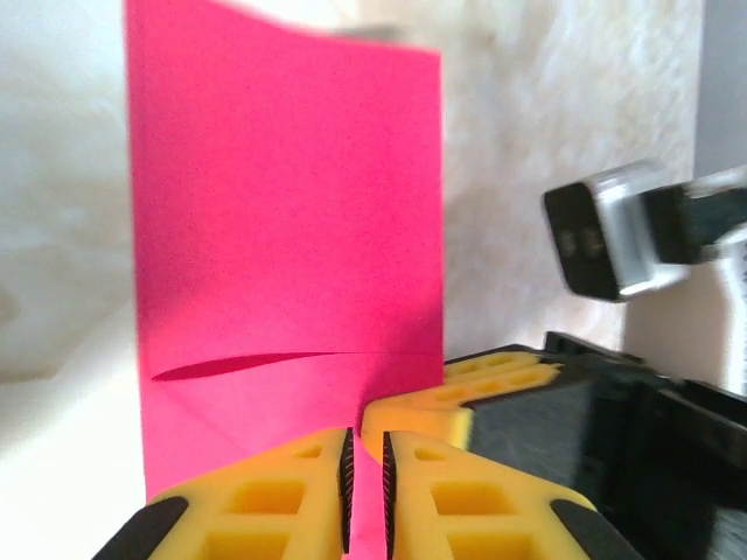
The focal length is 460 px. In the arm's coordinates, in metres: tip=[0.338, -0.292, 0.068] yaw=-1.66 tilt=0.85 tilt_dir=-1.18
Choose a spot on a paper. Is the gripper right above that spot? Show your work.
Paper: pixel (286, 146)
Spot straight below the gripper: (233, 388)
Offset right in the picture ≈ 0.019 m
Offset up in the picture ≈ 0.071 m
Picture right, in the arm's axes = (cos(yaw), sin(yaw)) = (cos(-1.66), sin(-1.66)) = (-0.089, -0.996)
Picture up, in the arm's axes = (-sin(yaw), cos(yaw)) = (0.996, -0.089)
Move = offset right × picture right + offset up × picture up = 0.019 × (-0.089, -0.996) + 0.071 × (0.996, -0.089) = (0.069, -0.025) m
Goal = tip + move = (0.338, -0.292) + (0.069, -0.025) = (0.407, -0.317) m
Length of the move = √(0.069² + (-0.025)²) = 0.073 m
Lined up (within 0.02 m)? 0.073 ≥ 0.02, so no
